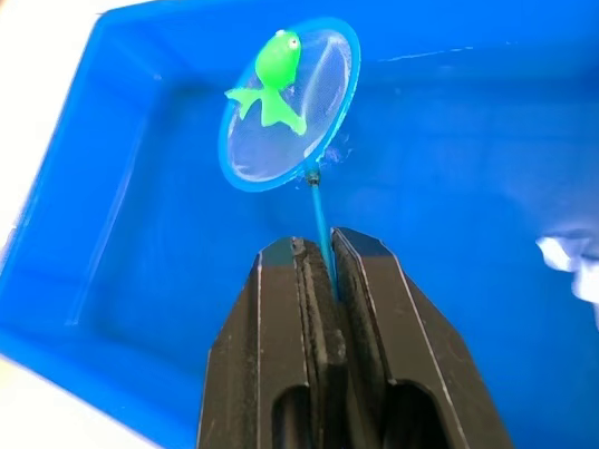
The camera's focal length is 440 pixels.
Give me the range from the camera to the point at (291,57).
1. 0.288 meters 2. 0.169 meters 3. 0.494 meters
2
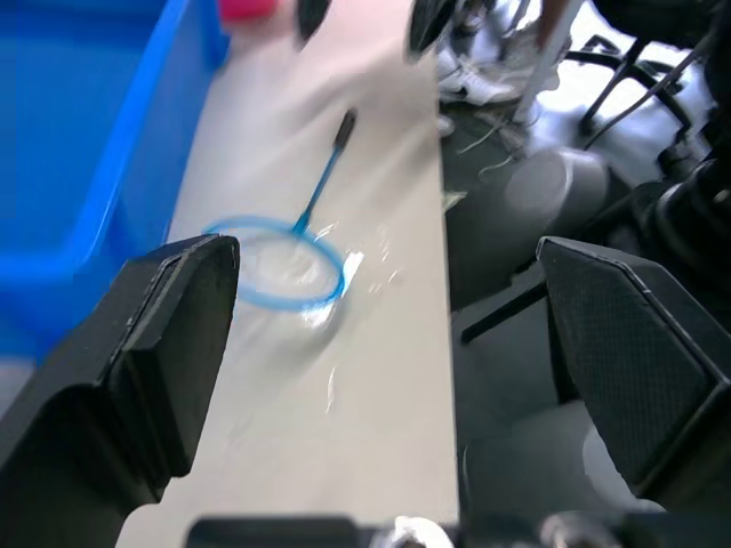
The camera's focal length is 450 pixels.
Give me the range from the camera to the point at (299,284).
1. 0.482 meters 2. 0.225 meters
2
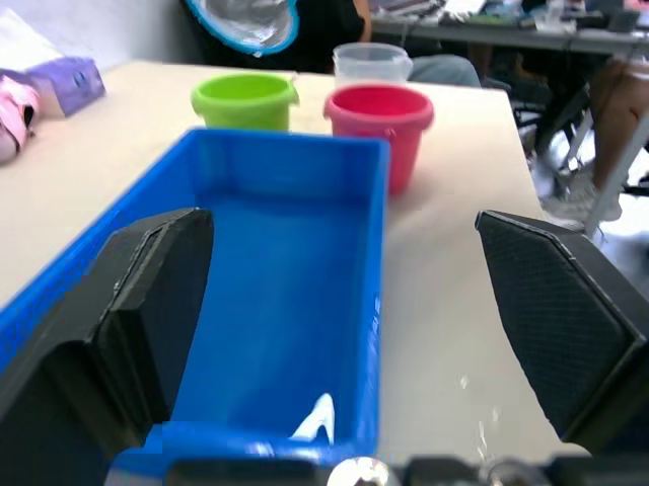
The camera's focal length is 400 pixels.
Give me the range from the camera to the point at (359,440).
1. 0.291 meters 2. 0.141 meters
2
